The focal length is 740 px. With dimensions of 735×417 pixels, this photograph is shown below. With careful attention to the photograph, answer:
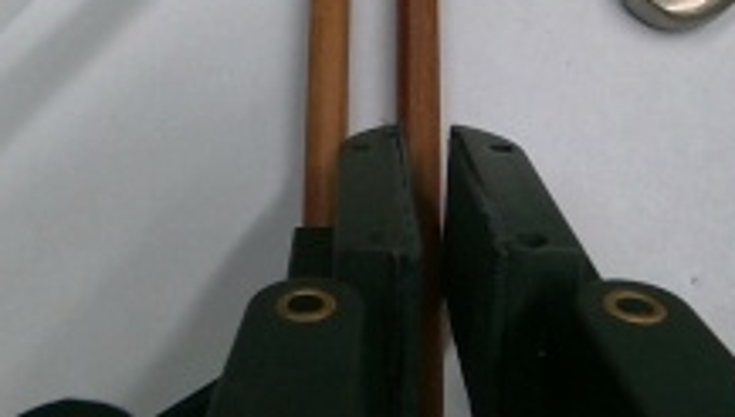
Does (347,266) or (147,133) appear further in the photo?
(147,133)

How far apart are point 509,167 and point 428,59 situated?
39 millimetres

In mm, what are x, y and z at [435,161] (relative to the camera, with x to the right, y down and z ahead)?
(9, -7, 102)

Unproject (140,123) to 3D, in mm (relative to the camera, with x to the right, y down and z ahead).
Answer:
(-38, -14, 123)

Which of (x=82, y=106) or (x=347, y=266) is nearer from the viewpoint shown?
(x=347, y=266)

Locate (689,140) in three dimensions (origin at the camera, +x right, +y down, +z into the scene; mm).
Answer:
(55, -12, 126)

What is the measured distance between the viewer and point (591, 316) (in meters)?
0.07

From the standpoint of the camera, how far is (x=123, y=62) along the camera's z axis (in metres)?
0.13

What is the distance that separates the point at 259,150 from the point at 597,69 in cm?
6.2

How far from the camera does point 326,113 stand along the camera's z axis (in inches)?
4.82

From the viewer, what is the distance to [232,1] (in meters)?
0.13

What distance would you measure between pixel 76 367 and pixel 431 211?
0.06 m

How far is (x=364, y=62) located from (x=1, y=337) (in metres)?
0.07

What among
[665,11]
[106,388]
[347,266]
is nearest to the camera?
[347,266]

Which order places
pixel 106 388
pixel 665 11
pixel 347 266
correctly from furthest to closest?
1. pixel 665 11
2. pixel 106 388
3. pixel 347 266

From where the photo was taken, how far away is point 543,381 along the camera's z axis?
0.08 m

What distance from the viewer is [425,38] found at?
124 mm

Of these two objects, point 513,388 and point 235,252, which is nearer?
point 513,388

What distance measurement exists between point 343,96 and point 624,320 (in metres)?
0.07

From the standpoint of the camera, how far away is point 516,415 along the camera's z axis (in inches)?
3.14

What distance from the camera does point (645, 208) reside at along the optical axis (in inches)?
4.79

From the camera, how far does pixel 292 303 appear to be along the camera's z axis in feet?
0.24

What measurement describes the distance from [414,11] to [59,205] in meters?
0.07
